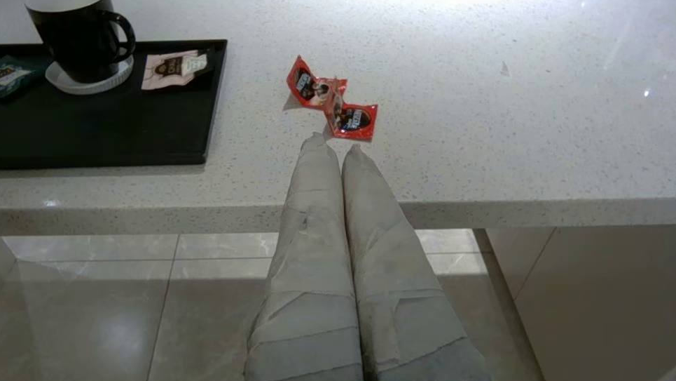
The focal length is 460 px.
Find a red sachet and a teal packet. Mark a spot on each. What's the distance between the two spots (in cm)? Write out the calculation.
Red sachet: at (350, 118), depth ≈ 48.4 cm
Teal packet: at (5, 77), depth ≈ 54.0 cm
Difference across the image ≈ 41.0 cm
Depth difference = 54.0 − 48.4 = 5.6 cm
Distance = √(difference across the image² + depth difference²) = √(41.0² + 5.6²) = 41.4 cm
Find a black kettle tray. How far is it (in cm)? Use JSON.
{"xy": [45, 128], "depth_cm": 47.1}
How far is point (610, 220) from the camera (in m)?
0.428
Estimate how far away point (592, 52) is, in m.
0.591
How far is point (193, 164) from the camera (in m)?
0.438
